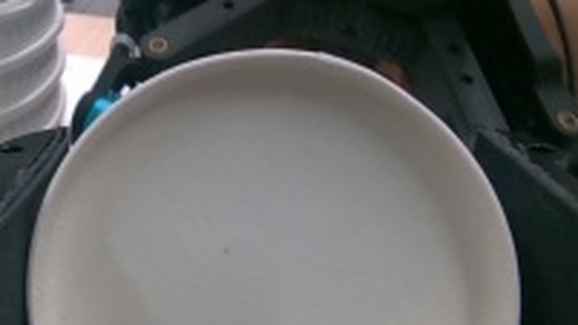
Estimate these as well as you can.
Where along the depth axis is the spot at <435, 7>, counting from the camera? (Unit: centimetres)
17 cm.
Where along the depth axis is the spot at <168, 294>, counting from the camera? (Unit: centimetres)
8 cm.
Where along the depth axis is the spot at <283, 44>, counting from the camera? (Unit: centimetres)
18 cm.
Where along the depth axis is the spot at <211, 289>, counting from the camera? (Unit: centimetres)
8 cm.
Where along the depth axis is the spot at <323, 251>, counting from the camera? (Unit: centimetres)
9 cm.
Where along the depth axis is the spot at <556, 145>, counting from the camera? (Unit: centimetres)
16 cm.
